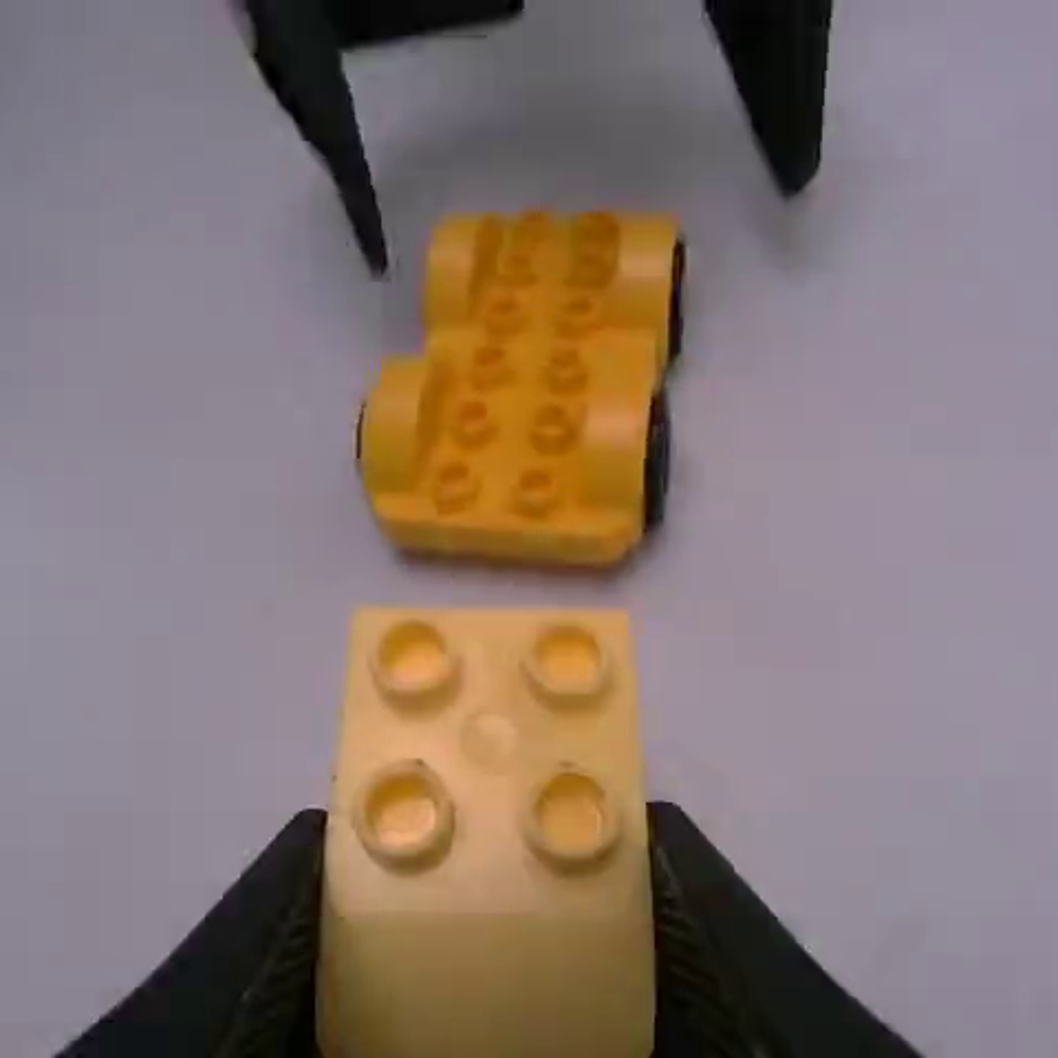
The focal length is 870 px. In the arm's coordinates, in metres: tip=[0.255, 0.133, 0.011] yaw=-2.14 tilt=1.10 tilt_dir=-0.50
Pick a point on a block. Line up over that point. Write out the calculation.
Block: at (514, 441)
Where the gripper would land: (496, 856)
Offset right in the picture ≈ -0.001 m
Offset up in the picture ≈ 0.092 m
Picture right, in the arm's axes = (cos(yaw), sin(yaw)) = (cos(-2.14), sin(-2.14)) = (-0.539, -0.842)
Picture up, in the arm's axes = (-sin(yaw), cos(yaw)) = (0.842, -0.539)
Move = offset right * picture right + offset up * picture up = -0.001 * (-0.539, -0.842) + 0.092 * (0.842, -0.539) = (0.078, -0.049) m
New position = tip + move = (0.255, 0.133) + (0.078, -0.049) = (0.333, 0.084) m
Length of the move = sqrt(0.078^2 + (-0.049)^2) = 0.092 m
Lined up to begin with (within 0.02 m)? 0.092 >= 0.02, so no
